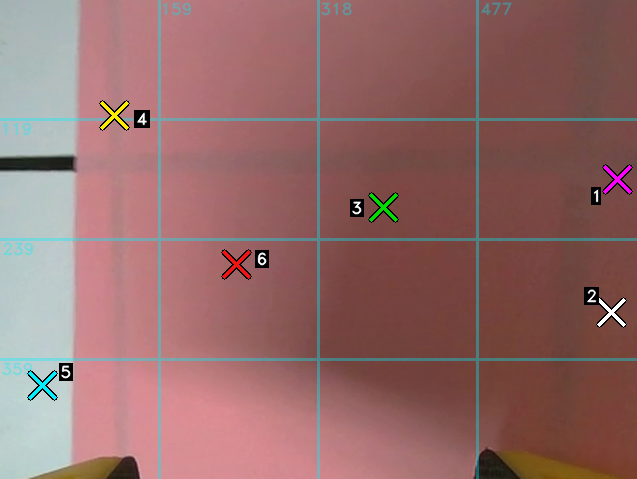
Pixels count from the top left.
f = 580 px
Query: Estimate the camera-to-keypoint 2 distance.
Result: About 9.3 cm.
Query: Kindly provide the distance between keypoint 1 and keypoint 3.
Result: About 3.8 cm.
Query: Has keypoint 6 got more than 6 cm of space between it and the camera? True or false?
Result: True.
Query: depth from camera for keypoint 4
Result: About 13.5 cm.
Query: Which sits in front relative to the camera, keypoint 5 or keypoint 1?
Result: Keypoint 1.
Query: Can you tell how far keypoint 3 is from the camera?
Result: About 10.8 cm.
